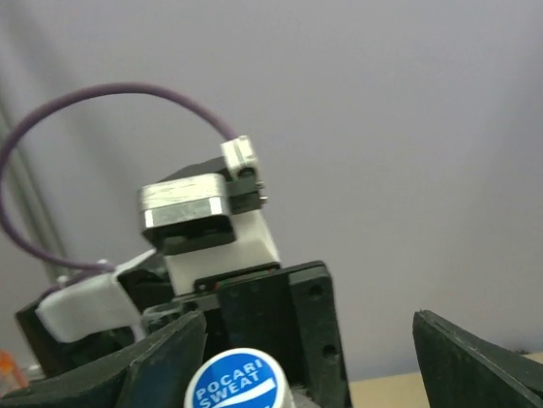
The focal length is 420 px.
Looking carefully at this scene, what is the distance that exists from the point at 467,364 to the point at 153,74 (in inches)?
24.73

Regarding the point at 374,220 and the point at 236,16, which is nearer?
the point at 236,16

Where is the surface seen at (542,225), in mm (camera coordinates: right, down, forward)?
(488, 38, 706)

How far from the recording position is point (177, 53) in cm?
62.3

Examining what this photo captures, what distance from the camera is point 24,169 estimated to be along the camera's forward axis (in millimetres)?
687

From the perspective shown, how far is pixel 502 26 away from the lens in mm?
584

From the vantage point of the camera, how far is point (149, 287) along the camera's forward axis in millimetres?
361

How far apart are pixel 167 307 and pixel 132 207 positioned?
1.736ft

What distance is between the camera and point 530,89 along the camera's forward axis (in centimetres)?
61.5

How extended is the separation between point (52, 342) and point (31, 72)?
1.283ft

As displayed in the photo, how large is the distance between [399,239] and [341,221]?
0.112 meters

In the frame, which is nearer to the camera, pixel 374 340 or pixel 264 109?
pixel 264 109

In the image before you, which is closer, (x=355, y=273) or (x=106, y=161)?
(x=106, y=161)

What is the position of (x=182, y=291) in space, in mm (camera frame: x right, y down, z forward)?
(-49, 49, 241)

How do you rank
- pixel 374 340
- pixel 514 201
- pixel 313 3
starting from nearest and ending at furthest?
1. pixel 313 3
2. pixel 514 201
3. pixel 374 340

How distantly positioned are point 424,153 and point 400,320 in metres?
0.338

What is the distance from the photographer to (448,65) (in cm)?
60.9

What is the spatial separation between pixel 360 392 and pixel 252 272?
2.199 feet

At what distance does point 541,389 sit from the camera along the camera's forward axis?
0.063 metres

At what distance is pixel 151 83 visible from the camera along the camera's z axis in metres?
0.640

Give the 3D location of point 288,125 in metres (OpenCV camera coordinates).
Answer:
(0.029, -0.121, 0.657)

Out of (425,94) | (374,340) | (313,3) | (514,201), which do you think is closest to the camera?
(313,3)

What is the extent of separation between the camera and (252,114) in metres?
0.653
